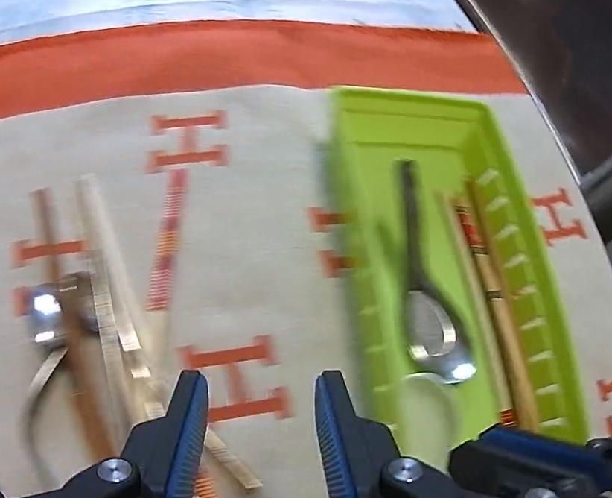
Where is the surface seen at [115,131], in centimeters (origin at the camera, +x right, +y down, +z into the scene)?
(-11.7, -7.4, 26.0)

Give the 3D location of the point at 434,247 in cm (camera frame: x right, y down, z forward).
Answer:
(7.9, -0.1, 27.5)

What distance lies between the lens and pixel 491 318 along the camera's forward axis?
10.15 inches

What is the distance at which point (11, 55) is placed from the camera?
26.9cm

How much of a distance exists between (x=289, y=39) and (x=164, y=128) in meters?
0.130

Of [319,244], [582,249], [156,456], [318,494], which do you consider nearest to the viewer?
[156,456]

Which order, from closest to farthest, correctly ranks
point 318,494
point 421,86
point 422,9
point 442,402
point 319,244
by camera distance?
point 318,494 → point 442,402 → point 319,244 → point 421,86 → point 422,9

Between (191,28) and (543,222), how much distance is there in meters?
0.298

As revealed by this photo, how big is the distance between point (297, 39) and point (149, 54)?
113 millimetres

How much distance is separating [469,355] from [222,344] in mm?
134

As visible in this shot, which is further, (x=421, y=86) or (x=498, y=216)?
(x=421, y=86)

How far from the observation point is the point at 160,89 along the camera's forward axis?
0.919ft

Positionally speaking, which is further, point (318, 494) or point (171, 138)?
point (171, 138)

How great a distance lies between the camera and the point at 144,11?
32.0 centimetres

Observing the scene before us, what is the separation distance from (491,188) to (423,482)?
247 mm

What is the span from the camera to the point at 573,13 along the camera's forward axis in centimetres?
59.1

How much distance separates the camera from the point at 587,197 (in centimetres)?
64.5

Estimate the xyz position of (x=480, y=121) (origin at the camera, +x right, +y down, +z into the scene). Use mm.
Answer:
(119, -86, 287)

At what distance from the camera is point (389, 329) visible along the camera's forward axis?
20.1cm

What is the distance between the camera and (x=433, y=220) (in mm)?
283

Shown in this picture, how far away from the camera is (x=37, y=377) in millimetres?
192

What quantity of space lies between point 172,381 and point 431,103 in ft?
0.727

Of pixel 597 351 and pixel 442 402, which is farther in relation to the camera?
pixel 597 351
